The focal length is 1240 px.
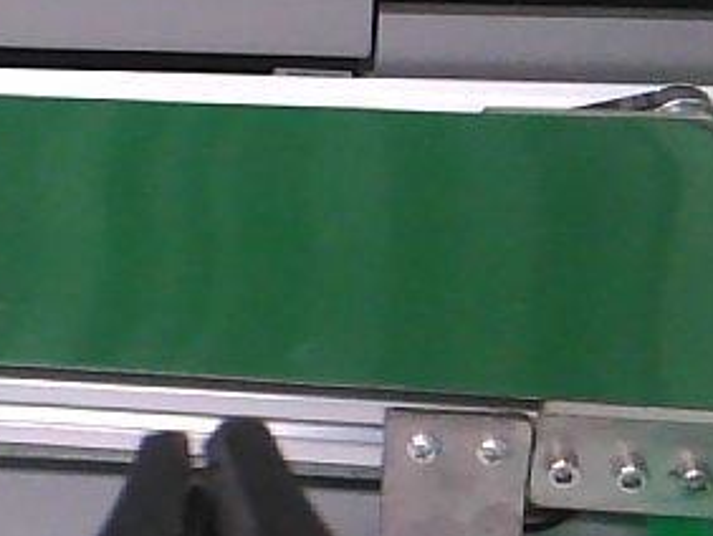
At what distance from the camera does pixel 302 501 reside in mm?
98

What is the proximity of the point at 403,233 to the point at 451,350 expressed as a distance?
0.054 m

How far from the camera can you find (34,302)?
31.7cm

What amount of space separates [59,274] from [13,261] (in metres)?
0.014

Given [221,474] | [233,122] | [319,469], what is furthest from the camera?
[233,122]

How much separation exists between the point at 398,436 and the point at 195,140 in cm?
14.0

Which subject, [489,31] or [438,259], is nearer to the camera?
[438,259]

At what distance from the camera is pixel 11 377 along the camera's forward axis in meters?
0.294

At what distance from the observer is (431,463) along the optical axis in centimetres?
30.0

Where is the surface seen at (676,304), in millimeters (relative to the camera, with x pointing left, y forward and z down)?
(-80, 333, 9)

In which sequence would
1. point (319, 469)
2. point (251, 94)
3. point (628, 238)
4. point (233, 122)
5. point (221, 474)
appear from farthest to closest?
point (251, 94) > point (233, 122) > point (628, 238) > point (319, 469) > point (221, 474)

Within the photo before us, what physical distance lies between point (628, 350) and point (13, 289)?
156 mm

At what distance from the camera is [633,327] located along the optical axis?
32.4cm

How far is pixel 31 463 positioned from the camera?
0.353 m

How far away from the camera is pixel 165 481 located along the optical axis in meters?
0.100

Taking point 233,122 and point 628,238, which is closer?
point 628,238

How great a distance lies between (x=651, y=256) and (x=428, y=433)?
9.3cm

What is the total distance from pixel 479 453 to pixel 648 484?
3.8cm

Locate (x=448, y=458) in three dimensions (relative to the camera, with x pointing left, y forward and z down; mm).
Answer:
(-21, 300, 44)

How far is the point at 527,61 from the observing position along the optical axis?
0.619 meters

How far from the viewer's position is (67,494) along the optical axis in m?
0.361

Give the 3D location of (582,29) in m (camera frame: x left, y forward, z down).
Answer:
(-0.107, 0.609, -0.114)

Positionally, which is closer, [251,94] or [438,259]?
[438,259]
